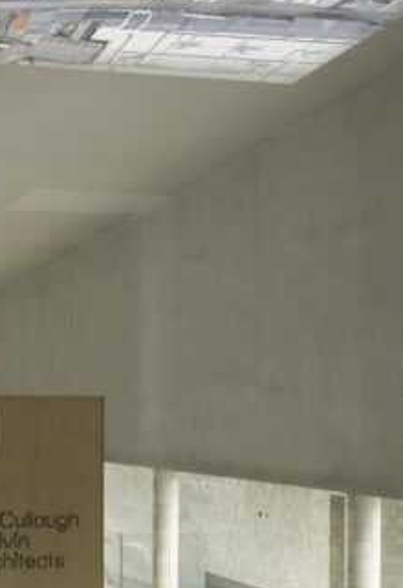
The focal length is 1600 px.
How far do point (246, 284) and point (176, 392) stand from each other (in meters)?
2.07

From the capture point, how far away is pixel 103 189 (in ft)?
55.5

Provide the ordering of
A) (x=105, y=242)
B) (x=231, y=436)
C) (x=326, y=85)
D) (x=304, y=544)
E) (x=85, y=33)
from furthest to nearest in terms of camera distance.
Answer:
(x=304, y=544)
(x=105, y=242)
(x=231, y=436)
(x=326, y=85)
(x=85, y=33)

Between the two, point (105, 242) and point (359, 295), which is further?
point (105, 242)

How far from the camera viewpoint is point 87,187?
16880mm

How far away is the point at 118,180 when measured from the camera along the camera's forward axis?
54.2 feet

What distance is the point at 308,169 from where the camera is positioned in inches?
564

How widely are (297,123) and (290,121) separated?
0.07 meters

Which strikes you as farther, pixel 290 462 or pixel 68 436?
pixel 290 462

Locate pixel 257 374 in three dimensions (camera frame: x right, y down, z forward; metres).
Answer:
(0.53, 0.76, 15.20)

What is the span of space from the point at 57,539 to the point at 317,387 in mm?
3373

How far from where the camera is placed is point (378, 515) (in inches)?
606

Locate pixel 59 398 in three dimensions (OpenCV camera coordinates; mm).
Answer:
(-1038, 763, 11703)

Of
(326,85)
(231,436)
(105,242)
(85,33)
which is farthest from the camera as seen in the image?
(105,242)

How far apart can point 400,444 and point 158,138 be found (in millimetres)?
3939

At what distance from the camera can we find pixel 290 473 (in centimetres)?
1446

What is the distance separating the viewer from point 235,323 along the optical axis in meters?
15.8

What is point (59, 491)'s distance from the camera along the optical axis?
11500 millimetres

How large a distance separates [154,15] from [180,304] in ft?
22.4

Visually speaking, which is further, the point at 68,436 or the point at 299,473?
the point at 299,473

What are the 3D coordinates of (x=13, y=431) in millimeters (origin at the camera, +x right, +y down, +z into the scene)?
(-1348, 986, 11481)

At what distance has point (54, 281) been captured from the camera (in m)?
21.7

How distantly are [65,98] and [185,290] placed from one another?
4.50 m
